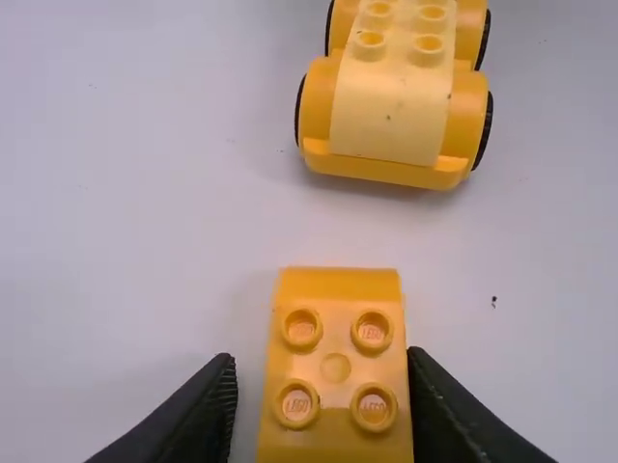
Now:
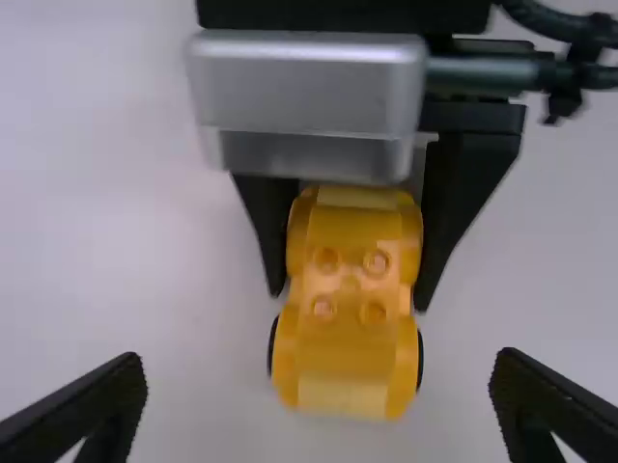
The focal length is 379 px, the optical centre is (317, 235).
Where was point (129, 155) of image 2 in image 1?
[172, 22]
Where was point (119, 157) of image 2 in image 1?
[161, 24]
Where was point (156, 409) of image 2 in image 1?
[166, 234]
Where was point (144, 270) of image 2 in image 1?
[173, 104]
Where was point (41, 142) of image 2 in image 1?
[80, 15]
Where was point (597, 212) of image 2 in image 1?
out of view
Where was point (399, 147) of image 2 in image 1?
moved
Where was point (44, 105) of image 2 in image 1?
out of view
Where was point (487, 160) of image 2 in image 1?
out of view
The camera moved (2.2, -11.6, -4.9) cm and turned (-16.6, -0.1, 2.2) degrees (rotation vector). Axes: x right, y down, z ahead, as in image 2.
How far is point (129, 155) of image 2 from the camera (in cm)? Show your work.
In image 1: (172, 22)
Lens distortion: small
With the camera's turn undone = (172, 22) rotated by (16.6, 0.1, -2.2) degrees = (124, -148)
Shift in y = -148 - 155 = -303 px
Pixels from centre = -148 - 235 = -383 px
Depth = (focal length × move down - pixels from centre × move ahead) / shift = (379 × (-11.6) - (-383) × (-4.9)) / (-303) = (-4396.4 - 1876.7) / (-303) = -6273.1 / (-303) = 20.7 cm
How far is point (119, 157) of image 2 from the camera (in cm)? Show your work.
In image 1: (161, 24)
Lens distortion: small
With the camera's turn undone = (161, 24) rotated by (16.6, 0.1, -2.2) degrees = (111, -144)
Shift in y = -144 - 157 = -301 px
Pixels from centre = -144 - 235 = -379 px
Depth = (focal length × move down - pixels from centre × move ahead) / shift = (379 × (-11.6) - (-379) × (-4.9)) / (-301) = (-4396.4 - 1857.1) / (-301) = -6253.5 / (-301) = 20.8 cm
